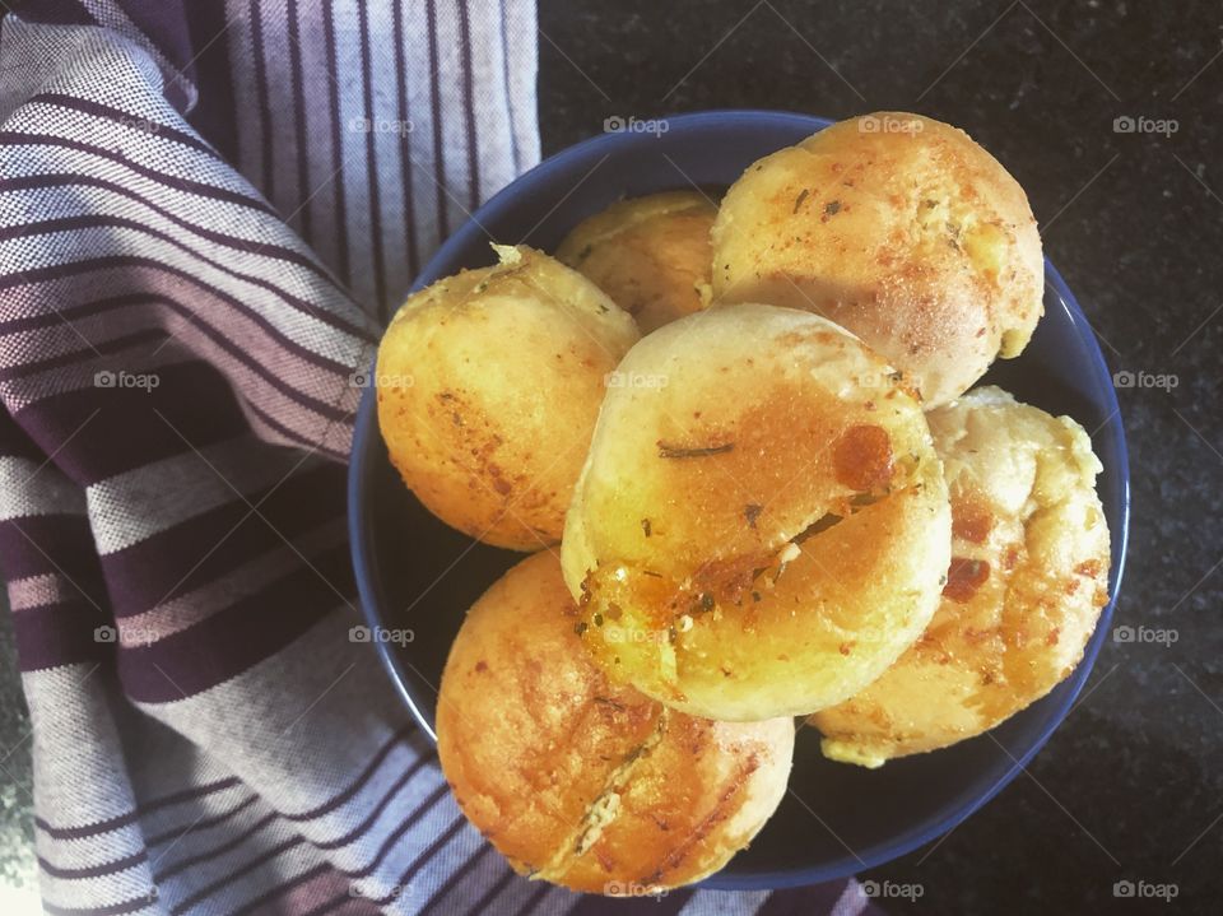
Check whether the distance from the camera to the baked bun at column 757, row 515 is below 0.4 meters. yes
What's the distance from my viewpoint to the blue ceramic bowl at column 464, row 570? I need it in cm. 35.7
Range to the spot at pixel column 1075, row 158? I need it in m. 0.382
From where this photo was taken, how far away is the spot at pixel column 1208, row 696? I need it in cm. 38.8
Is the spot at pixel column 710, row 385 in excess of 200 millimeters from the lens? yes
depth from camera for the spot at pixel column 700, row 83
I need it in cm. 38.1
